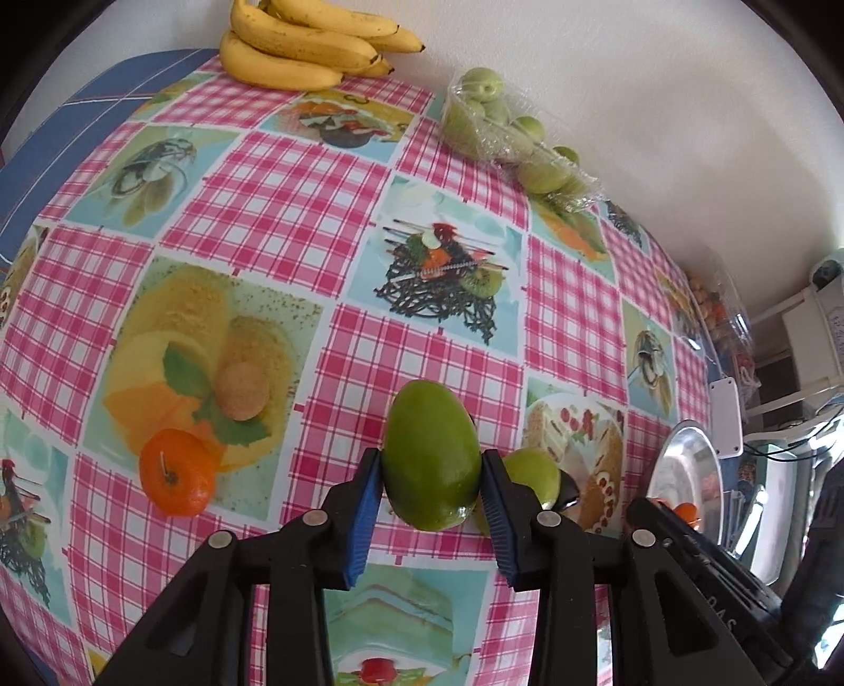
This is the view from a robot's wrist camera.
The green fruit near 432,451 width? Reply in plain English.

The real width of the green fruit near 432,451 is roughly 34 mm.

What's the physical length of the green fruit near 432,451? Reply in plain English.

The real-world length of the green fruit near 432,451 comes to approximately 54 mm.

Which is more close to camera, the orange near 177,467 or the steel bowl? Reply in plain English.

In the depth comparison of the orange near 177,467 and the steel bowl, the closer one is the orange.

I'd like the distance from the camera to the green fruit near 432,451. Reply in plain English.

The distance from the camera to the green fruit near 432,451 is 104 mm.

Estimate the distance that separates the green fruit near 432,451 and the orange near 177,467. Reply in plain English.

A string stretched from the green fruit near 432,451 to the orange near 177,467 would measure 98 mm.

